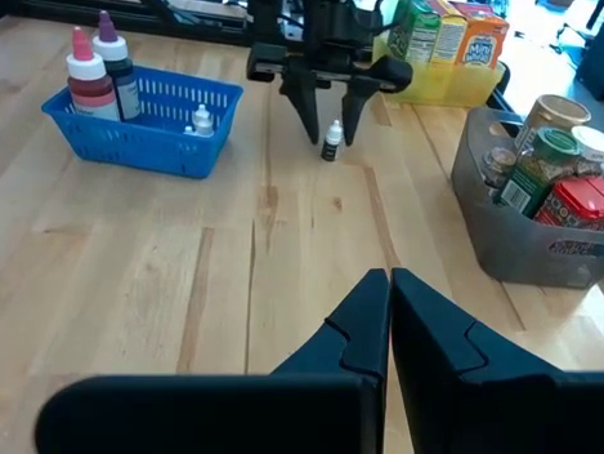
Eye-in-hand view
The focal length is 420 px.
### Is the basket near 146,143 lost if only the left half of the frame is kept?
no

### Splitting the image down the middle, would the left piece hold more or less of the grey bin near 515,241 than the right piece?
less

